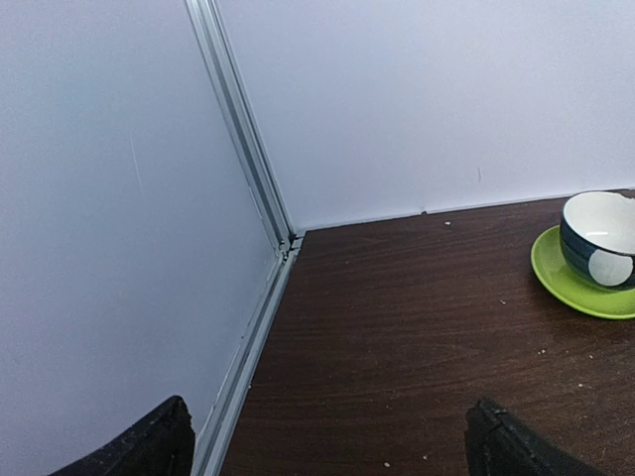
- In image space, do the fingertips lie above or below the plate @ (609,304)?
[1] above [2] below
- [2]
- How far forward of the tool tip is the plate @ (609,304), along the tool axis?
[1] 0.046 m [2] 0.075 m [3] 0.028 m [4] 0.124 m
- [4]
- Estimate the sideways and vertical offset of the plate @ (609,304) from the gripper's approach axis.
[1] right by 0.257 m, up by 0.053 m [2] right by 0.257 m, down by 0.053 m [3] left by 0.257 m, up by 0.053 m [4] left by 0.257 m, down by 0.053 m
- [2]
